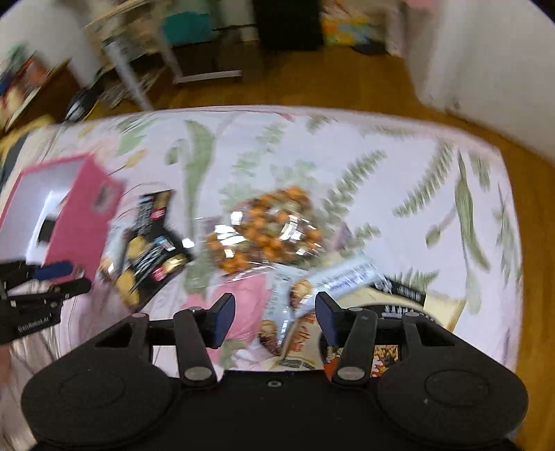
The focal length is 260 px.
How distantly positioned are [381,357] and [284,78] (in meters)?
1.282

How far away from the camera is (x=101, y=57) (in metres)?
1.149

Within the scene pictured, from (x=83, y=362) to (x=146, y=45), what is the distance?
1.729 metres

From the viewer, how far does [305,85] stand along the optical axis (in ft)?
3.509

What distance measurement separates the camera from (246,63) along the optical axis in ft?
3.919

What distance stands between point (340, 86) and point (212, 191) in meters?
1.034

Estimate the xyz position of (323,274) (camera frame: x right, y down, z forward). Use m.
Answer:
(0.047, 0.031, 0.238)

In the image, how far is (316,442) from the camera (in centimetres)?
3.7

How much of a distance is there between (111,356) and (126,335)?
2.1 cm

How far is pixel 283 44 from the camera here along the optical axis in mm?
1156

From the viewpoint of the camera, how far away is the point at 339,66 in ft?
3.624

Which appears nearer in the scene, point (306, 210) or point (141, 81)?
point (306, 210)

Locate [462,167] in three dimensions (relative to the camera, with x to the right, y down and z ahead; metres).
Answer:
(0.295, -0.115, 0.314)

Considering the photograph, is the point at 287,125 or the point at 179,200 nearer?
the point at 179,200

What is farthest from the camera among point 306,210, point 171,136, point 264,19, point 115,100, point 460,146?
point 115,100

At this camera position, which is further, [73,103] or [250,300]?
[73,103]

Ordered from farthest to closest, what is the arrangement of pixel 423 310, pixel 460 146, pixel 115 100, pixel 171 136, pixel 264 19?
pixel 115 100 → pixel 264 19 → pixel 171 136 → pixel 460 146 → pixel 423 310

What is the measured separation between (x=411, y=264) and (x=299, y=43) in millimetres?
1425

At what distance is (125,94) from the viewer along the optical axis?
121.0cm

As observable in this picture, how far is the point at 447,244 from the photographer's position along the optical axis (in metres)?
0.277

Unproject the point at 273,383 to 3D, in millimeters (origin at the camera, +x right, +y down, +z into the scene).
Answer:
(0, 34, 55)

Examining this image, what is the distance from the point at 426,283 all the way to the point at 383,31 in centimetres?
161.1

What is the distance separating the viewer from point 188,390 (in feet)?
0.165
